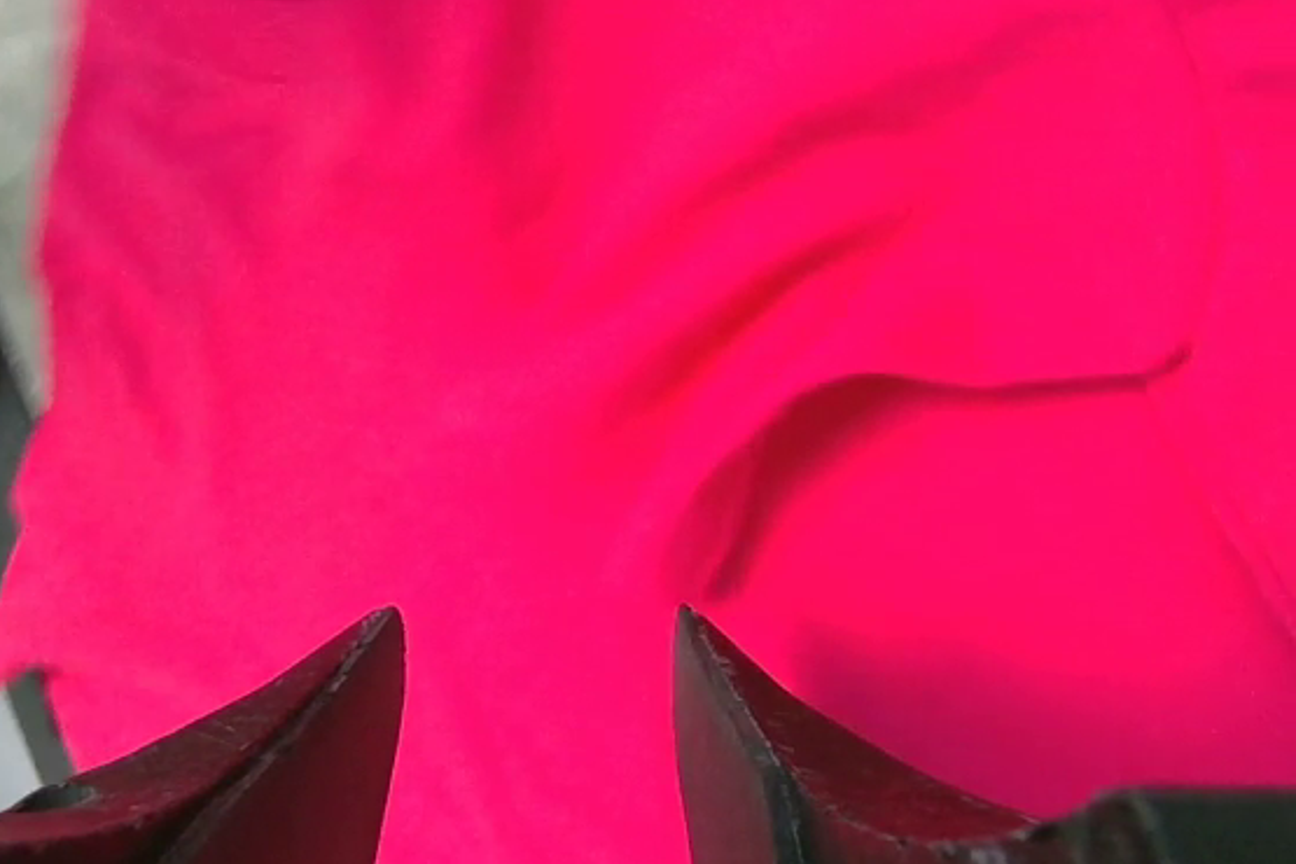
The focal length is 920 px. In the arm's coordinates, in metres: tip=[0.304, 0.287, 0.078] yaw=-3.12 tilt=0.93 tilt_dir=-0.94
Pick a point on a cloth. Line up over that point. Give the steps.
Cloth: at (531, 307)
Spot straight below the gripper: (695, 576)
Offset right in the picture ~ -0.040 m
Offset up in the picture ~ 0.056 m
Picture right, in the arm's axes = (cos(yaw), sin(yaw)) = (cos(-3.12), sin(-3.12)) = (-1.000, -0.022)
Picture up, in the arm's axes = (-sin(yaw), cos(yaw)) = (0.022, -1.000)
Move = offset right * picture right + offset up * picture up = -0.040 * (-1.000, -0.022) + 0.056 * (0.022, -1.000) = (0.041, -0.055) m
New position = tip + move = (0.304, 0.287) + (0.041, -0.055) = (0.345, 0.232) m
Length of the move = sqrt(0.041**2 + (-0.055)**2) = 0.069 m
Lined up before the move (within 0.02 m)? 0.069 >= 0.02, so no
